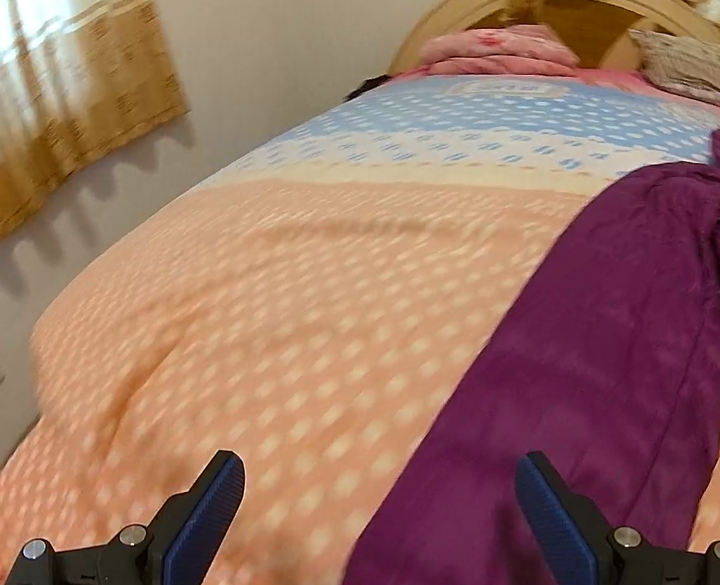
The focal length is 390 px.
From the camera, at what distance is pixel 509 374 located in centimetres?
17.3

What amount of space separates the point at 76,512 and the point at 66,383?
0.423 ft

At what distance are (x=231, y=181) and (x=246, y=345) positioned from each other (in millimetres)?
420

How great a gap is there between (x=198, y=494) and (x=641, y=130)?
2.545ft

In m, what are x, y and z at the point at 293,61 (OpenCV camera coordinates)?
(-0.375, -1.304, 1.872)

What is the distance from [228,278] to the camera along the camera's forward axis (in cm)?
31.9

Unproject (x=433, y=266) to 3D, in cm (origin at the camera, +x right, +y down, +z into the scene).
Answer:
(5.1, -1.9, 27.1)

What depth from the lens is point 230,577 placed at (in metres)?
0.14

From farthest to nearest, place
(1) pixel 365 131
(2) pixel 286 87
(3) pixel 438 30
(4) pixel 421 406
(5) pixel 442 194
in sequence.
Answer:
(2) pixel 286 87, (3) pixel 438 30, (1) pixel 365 131, (5) pixel 442 194, (4) pixel 421 406

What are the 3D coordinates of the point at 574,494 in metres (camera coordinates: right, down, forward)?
(0.051, 0.046, 0.072)

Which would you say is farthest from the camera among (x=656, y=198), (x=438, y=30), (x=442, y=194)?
(x=438, y=30)

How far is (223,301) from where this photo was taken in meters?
0.29

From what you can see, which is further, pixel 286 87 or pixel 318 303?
pixel 286 87

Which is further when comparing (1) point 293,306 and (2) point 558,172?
(2) point 558,172

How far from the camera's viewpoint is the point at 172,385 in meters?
0.24

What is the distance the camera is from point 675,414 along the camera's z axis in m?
0.11

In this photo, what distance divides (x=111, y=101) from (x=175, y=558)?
4.904ft

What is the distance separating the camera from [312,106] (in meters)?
2.10

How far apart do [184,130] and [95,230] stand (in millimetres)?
557

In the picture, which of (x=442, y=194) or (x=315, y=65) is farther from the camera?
(x=315, y=65)

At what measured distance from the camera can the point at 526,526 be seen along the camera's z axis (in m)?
0.12

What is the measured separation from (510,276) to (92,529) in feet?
1.05

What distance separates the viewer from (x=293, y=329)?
0.814 feet
